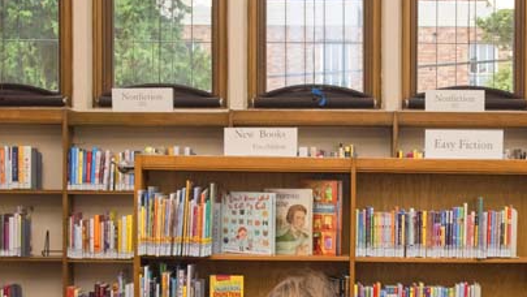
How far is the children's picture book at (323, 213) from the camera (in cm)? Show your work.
Opposite edges: (324, 179), (330, 256)
True size ≈ 36.7 cm
Size in pixels = √((330 − 324)² + (256 − 179)²) = 77 px
Focal length ≈ 1050 px
Distance = focal length × true size ÷ size in pixels = 1050 × 36.7 ÷ 77 = 500.5 cm
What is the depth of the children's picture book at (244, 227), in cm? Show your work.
Opposite edges: (247, 191), (247, 254)
True size ≈ 29.7 cm
Size in pixels = 254 − 191 = 63 px
Distance = focal length × true size ÷ size in pixels = 1050 × 29.7 ÷ 63 = 495.0 cm
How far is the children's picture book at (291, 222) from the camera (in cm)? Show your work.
Opposite edges: (293, 188), (295, 256)
True size ≈ 32.1 cm
Size in pixels = √((295 − 293)² + (256 − 188)²) = 68 px
Distance = focal length × true size ÷ size in pixels = 1050 × 32.1 ÷ 68 = 495.7 cm
